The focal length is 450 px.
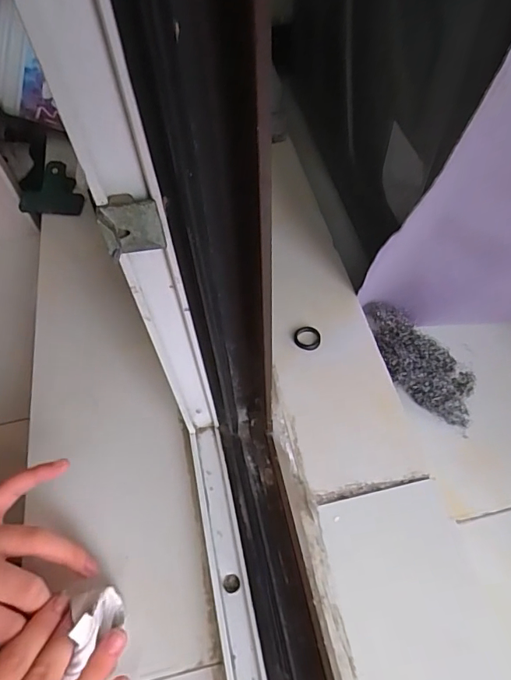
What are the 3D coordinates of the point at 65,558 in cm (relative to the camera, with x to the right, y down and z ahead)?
(-11.3, 13.0, 27.0)

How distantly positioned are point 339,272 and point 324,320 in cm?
5.7

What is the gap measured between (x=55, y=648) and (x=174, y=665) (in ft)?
0.222

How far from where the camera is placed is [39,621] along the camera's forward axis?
0.805 feet

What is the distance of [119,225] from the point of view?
156 mm

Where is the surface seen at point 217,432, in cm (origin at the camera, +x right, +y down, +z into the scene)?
(-2.7, 6.5, 32.0)

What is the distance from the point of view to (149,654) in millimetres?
263

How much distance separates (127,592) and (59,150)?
452 millimetres

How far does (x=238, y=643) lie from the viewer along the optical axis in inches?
9.98

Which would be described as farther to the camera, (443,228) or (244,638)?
(443,228)

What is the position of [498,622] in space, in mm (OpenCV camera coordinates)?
(188, 219, 350)

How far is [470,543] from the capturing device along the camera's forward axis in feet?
1.190

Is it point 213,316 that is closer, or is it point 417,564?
point 213,316

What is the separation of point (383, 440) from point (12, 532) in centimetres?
28.1

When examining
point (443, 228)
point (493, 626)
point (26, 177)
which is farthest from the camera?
point (26, 177)

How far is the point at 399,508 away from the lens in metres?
0.379

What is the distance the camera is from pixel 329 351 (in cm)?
38.0

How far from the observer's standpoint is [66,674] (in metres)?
0.234

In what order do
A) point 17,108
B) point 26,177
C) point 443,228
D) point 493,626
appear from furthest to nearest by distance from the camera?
point 26,177
point 17,108
point 493,626
point 443,228

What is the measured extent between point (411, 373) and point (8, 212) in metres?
0.471

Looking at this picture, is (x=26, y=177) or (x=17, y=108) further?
(x=26, y=177)

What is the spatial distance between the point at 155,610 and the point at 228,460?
0.323ft

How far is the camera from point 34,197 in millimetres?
464
